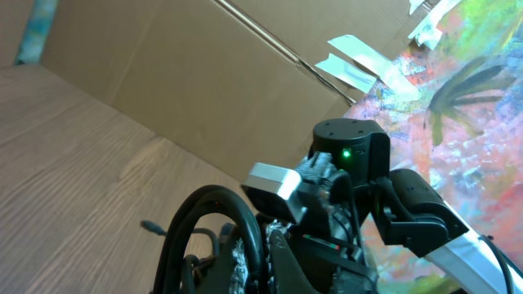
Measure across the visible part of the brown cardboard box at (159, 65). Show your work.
Physical size ≈ 85.3 cm
Opposite edges: (49, 39), (344, 111)
Size in the image = √((344 - 49)² + (111 - 39)²) = 304 px
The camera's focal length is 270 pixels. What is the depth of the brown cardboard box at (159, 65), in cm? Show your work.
Distance = focal length × physical size / size in the image = 270 × 85.3 / 304 = 75.8 cm
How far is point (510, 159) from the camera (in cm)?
91.3
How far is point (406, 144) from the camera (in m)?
0.88
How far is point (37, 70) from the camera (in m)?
0.72
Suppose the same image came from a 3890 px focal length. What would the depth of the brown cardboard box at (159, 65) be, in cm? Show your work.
Distance = focal length × physical size / size in the image = 3890 × 85.3 / 304 = 1091.5 cm
